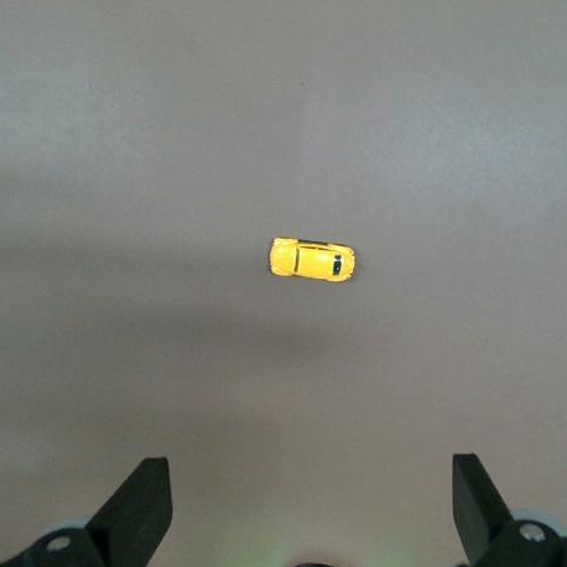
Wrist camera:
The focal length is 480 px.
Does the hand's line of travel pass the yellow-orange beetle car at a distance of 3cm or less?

no

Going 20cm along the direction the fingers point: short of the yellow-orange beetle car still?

yes

